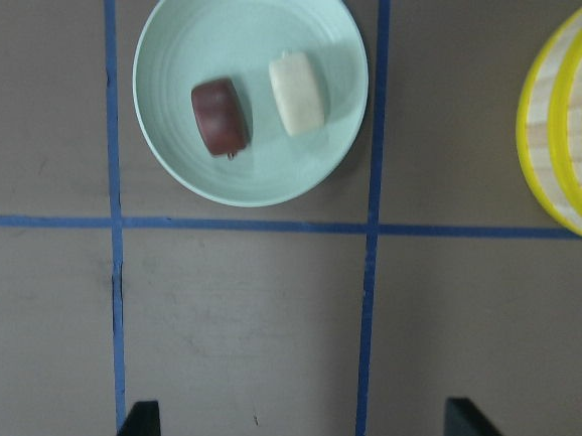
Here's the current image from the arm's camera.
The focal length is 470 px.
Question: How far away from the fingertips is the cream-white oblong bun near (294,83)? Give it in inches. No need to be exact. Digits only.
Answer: 12

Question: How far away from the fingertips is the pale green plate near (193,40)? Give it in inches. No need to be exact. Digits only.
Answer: 14

